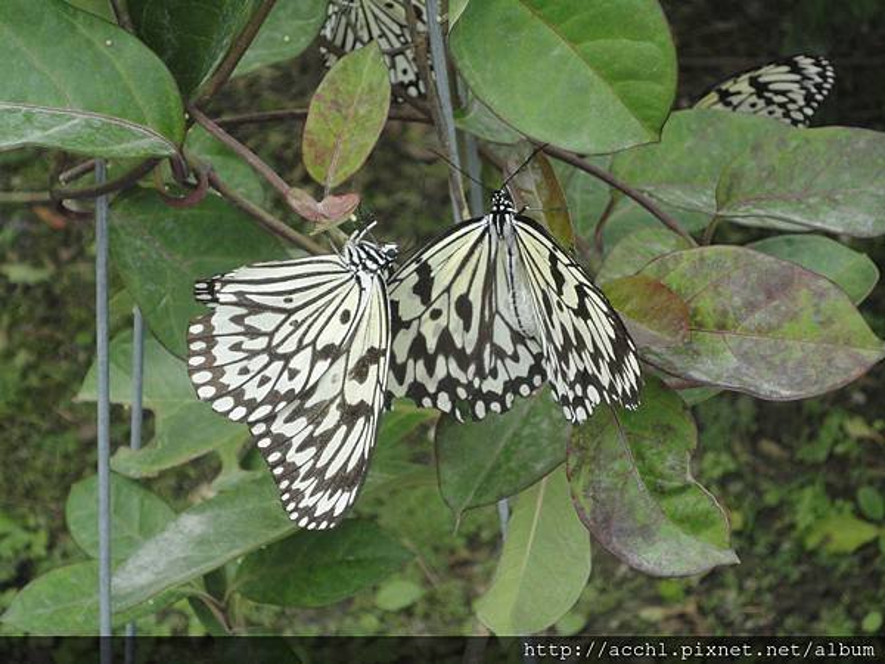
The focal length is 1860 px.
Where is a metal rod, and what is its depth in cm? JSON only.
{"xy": [105, 407], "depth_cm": 47.9}
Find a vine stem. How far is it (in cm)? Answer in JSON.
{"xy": [618, 188], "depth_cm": 48.8}
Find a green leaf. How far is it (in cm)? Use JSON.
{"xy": [763, 323], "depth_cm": 44.0}
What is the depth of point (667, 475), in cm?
44.1
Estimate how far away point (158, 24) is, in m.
0.450
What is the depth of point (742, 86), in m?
0.630
